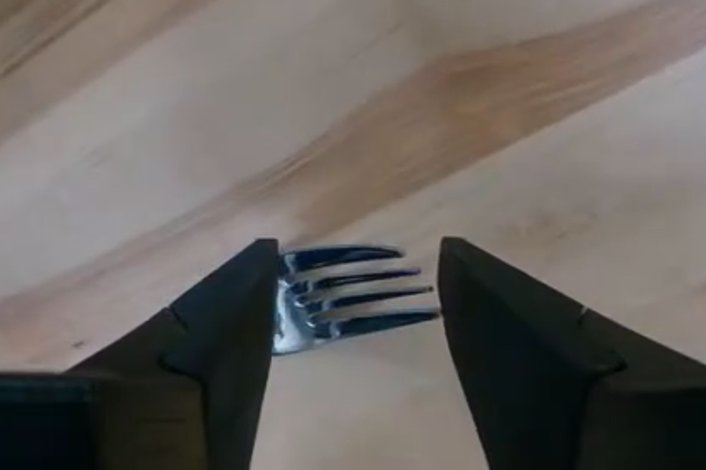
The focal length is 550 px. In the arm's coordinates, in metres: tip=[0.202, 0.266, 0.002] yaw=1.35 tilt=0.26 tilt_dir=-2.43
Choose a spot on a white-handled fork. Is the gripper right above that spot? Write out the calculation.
White-handled fork: at (338, 294)
Going straight down, the gripper lands at: (373, 247)
Offset right in the picture ~ -0.008 m
Offset up in the picture ~ -0.012 m
Picture right, in the arm's axes = (cos(yaw), sin(yaw)) = (cos(1.35), sin(1.35)) = (0.219, 0.976)
Picture up, in the arm's axes = (-sin(yaw), cos(yaw)) = (-0.976, 0.219)
Move = offset right * picture right + offset up * picture up = -0.008 * (0.219, 0.976) + (-0.012) * (-0.976, 0.219) = (0.010, -0.010) m
New position = tip + move = (0.202, 0.266) + (0.010, -0.010) = (0.212, 0.256) m
Distance to move = sqrt(0.010**2 + (-0.010)**2) = 0.014 m
Lined up (within 0.02 m)? 0.014 < 0.02, so yes
